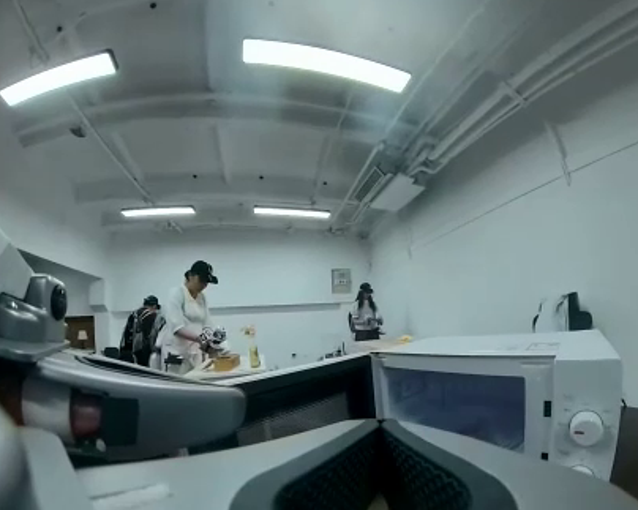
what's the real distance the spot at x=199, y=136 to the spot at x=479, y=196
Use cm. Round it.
About 359 centimetres, straight-line.
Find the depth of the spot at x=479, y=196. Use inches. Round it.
Close to 91 inches.
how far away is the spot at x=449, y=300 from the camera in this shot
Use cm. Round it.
About 265 centimetres from the camera.
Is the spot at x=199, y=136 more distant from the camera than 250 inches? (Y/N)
N
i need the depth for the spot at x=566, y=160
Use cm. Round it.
Looks like 132 centimetres.
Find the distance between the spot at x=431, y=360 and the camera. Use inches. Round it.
Depth: 13 inches.
